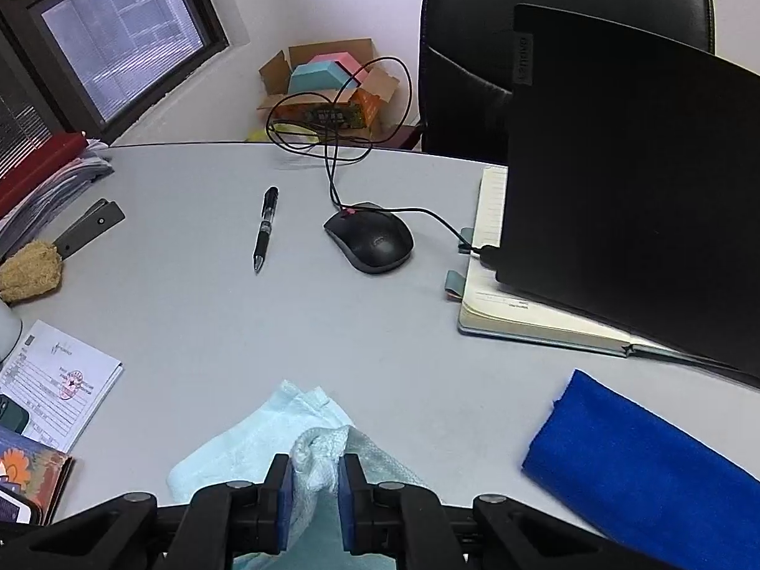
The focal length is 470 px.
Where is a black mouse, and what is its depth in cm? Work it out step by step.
Pixel: (371, 240)
Edges: (345, 256), (396, 217)
Span in the image = sqrt((396 - 345)**2 + (256 - 217)**2) = 64 px
True span ~ 6.2 cm
Distance = focal length * true span / span in the image = 470 * 6.2 / 64 = 45.5 cm
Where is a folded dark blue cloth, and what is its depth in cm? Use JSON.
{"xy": [673, 493], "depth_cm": 22.8}
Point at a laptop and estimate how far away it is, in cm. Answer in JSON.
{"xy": [655, 200], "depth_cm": 21.1}
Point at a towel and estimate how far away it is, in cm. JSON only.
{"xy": [243, 455], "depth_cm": 35.7}
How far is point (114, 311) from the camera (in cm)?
51.4
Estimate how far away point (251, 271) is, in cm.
48.1
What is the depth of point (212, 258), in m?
0.514
